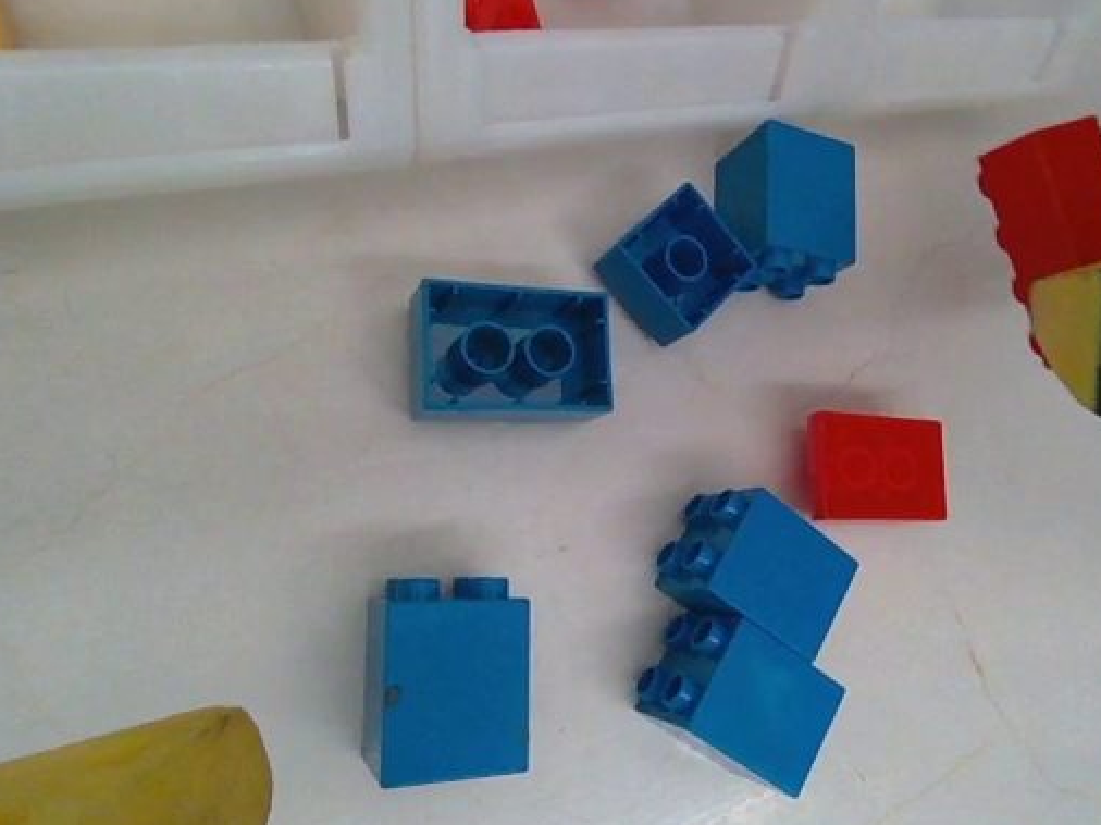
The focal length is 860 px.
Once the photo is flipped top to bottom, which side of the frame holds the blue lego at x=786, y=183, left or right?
right
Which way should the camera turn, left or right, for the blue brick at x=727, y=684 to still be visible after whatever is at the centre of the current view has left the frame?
right
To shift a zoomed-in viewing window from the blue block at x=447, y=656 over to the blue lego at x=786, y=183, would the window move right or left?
right
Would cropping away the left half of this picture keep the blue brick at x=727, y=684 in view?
yes
